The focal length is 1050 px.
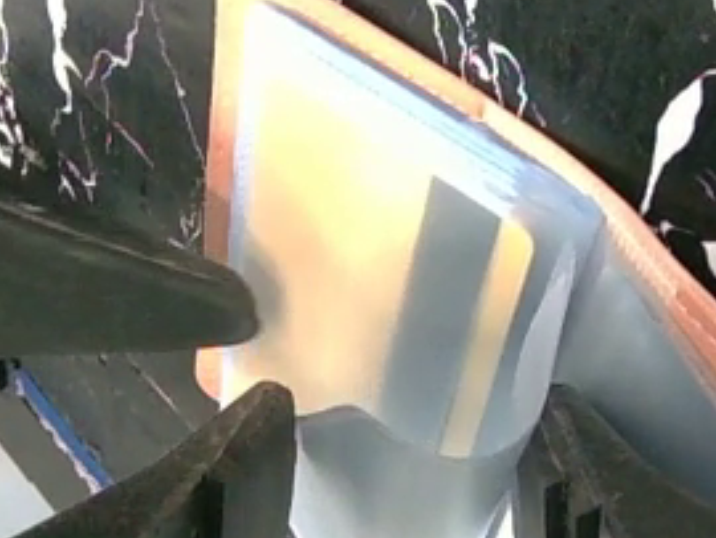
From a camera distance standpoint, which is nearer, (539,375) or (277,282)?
(539,375)

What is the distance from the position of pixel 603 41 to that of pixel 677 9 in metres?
0.012

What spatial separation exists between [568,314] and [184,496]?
0.063m

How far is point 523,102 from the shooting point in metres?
0.146

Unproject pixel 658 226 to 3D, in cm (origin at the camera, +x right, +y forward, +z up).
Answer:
(4.0, 13.5, 0.6)

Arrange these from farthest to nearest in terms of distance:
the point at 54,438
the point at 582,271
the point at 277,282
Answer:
the point at 54,438, the point at 277,282, the point at 582,271

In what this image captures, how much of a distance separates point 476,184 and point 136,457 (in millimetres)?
207

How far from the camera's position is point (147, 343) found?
7.30 inches

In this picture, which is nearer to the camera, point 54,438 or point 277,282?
point 277,282

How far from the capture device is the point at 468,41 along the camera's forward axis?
15.0 cm

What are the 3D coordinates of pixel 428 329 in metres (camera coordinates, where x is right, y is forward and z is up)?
(0.011, 0.163, -0.010)

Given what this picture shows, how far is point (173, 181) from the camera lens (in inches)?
9.25

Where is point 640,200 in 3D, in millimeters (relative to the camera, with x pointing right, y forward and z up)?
(37, 135, 9)

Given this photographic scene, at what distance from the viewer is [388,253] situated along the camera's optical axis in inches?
6.48

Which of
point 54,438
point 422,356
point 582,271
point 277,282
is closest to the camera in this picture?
point 582,271

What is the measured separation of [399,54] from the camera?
159 mm

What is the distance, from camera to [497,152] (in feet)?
0.475

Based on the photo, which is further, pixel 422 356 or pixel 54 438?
pixel 54 438

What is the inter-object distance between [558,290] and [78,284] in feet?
0.261

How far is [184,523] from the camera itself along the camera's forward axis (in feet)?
0.302

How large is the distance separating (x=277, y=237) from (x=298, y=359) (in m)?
0.023

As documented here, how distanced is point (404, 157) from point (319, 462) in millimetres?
59

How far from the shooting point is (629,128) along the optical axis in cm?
13.3
